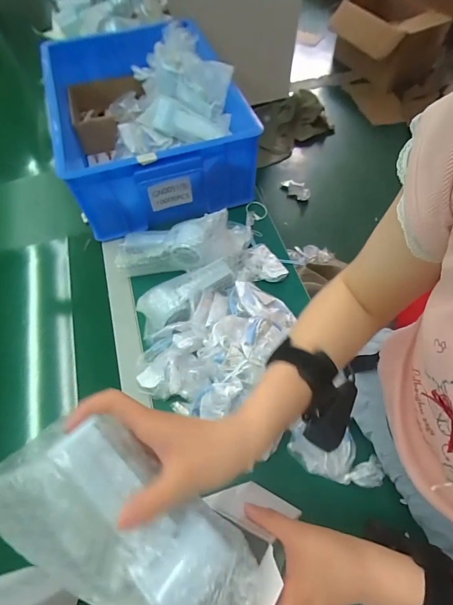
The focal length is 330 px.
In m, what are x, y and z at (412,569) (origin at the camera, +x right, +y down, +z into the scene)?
(0.148, 0.212, 0.264)

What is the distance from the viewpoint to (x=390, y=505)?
421mm

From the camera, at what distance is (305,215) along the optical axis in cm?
178.6

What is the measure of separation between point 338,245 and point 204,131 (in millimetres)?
1490

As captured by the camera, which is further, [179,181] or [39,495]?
[179,181]

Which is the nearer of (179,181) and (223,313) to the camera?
(223,313)

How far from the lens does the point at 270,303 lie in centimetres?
53.8

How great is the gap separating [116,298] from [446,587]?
56.8 centimetres

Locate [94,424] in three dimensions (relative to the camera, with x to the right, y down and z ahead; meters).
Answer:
(-0.089, 0.082, 0.224)

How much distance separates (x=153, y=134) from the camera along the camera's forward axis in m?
0.70

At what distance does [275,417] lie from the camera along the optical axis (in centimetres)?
26.7

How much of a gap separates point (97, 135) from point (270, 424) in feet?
2.50

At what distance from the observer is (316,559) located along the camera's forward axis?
0.843ft

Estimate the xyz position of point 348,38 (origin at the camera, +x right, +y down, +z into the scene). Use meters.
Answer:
(0.829, -1.784, 2.249)

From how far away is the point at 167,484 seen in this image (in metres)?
0.22

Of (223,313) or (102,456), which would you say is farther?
(223,313)

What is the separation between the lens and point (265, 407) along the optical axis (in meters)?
0.27

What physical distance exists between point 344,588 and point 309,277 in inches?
44.24

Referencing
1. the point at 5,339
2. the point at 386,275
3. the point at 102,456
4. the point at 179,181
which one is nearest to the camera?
the point at 102,456

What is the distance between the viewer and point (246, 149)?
23.25 inches

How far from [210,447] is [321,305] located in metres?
0.17

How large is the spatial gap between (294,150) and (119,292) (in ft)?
5.58

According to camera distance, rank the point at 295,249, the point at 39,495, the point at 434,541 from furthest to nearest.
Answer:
the point at 295,249
the point at 434,541
the point at 39,495
